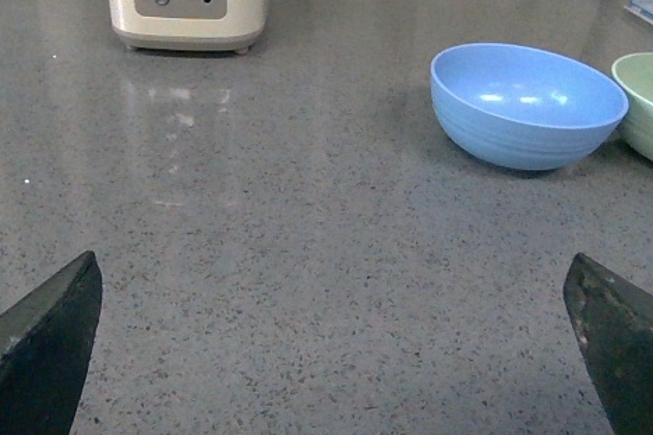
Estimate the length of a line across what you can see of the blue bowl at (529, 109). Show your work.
Physical size ≈ 12.7 cm
Edge pixels: (434, 106), (627, 106)
Size in the image = 627 - 434 = 193 px
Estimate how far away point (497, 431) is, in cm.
23.2
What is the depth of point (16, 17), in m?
0.63
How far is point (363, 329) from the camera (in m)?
0.27
